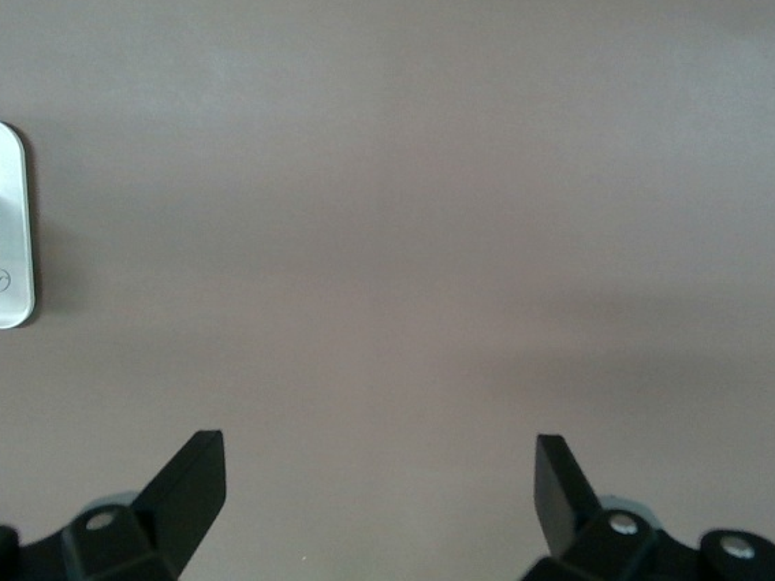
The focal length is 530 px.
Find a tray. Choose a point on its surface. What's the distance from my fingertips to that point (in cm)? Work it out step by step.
Where the fingertips would meet: pixel (385, 447), depth ≈ 16.4 cm
Tray: pixel (10, 238), depth ≈ 54.5 cm
Ahead = object depth - fingertip depth = 54.5 - 16.4 = 38.1 cm
Right of the fingertips ≈ -41.6 cm
Down from the fingertips ≈ -7.7 cm
Straight-line distance = sqrt(ahead^2 + right^2 + down^2) = sqrt(38.1^2 + (-41.6)^2 + (-7.7)^2) = 56.9 cm
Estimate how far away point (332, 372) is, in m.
0.576
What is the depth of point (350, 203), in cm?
54.6
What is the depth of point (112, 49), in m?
0.521
